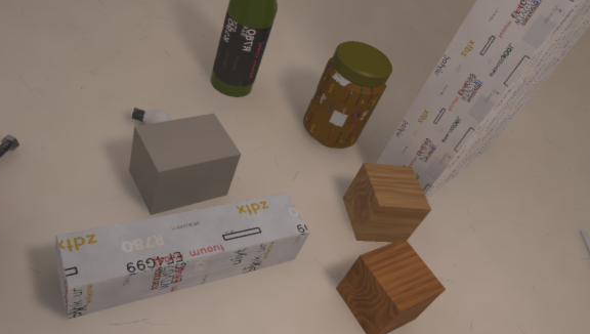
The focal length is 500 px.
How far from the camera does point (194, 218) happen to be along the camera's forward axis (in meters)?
0.371

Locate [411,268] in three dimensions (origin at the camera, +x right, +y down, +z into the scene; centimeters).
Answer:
(8.8, 7.7, 39.4)

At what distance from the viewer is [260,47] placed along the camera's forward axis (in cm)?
51.5

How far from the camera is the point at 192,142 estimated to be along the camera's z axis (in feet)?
1.329

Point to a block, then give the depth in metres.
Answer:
(388,288), 0.374 metres

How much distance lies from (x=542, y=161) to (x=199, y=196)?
1.472 feet

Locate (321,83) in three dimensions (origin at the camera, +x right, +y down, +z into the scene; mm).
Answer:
(25, -84, 509)

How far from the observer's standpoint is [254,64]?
1.730 ft

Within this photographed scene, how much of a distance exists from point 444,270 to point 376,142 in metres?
0.164

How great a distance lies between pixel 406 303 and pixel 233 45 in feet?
0.971

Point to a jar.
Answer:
(346, 94)

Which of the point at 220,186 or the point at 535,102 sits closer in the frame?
the point at 220,186

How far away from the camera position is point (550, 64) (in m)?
0.506

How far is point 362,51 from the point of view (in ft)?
1.638

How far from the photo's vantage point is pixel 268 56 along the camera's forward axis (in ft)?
2.055

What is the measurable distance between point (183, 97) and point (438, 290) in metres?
0.309

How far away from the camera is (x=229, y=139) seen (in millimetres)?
422
